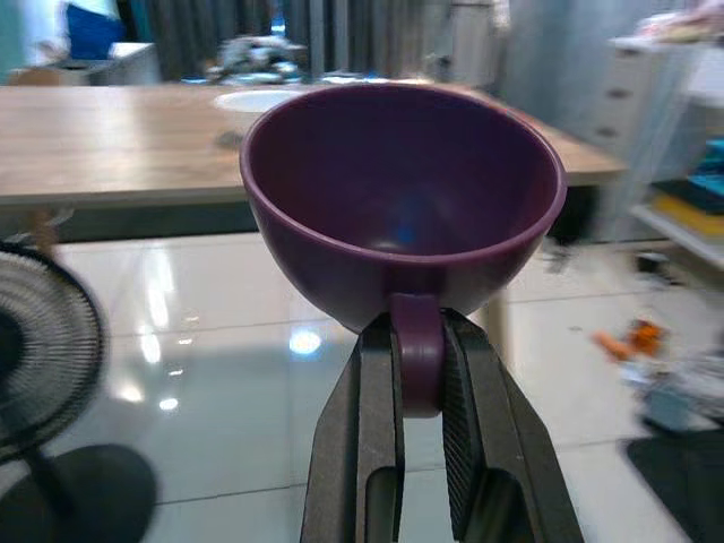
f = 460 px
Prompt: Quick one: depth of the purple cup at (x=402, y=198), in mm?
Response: 175 millimeters

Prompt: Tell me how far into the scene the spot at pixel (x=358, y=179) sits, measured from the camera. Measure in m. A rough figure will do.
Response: 0.17 meters

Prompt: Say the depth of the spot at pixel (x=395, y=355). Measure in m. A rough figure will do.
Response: 0.08 meters

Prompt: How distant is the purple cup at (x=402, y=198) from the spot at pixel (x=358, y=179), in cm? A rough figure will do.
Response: 2 centimeters

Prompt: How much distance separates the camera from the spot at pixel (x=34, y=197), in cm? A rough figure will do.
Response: 49 centimeters

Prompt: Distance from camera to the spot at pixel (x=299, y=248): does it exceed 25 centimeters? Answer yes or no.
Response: no

